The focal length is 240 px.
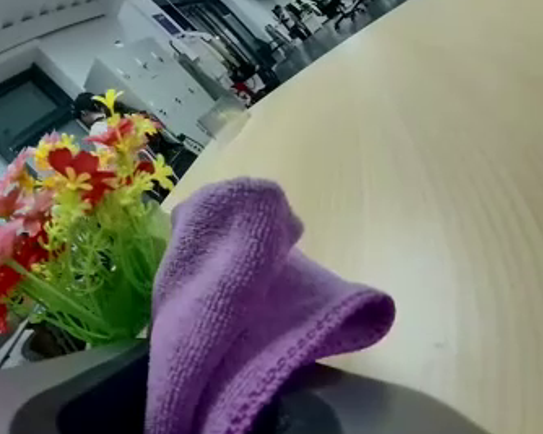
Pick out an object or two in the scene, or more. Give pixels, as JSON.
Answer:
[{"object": "purple cloth", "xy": [233, 311]}]

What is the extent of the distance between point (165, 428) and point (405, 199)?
215 millimetres

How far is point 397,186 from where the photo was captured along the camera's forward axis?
0.717ft

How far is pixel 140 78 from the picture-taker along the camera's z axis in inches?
74.63

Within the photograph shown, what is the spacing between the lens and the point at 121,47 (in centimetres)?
180.9

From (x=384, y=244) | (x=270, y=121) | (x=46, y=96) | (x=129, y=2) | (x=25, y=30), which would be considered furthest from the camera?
(x=129, y=2)

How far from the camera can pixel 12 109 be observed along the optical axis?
59.51 inches

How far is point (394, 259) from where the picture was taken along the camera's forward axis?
17.4 centimetres

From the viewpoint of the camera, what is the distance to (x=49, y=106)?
1.88 metres

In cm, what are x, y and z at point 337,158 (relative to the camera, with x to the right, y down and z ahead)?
(8.2, -7.0, 31.1)

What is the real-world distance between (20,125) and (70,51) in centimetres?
101.5

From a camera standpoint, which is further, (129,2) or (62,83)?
(129,2)

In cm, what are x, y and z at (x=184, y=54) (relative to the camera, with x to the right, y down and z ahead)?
(-102.6, -224.0, 286.1)

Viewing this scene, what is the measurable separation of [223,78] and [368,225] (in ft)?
12.09

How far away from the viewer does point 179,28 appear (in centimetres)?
336.6

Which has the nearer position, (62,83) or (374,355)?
(374,355)

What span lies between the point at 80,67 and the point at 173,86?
106.4 centimetres

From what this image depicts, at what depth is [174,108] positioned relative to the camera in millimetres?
2130
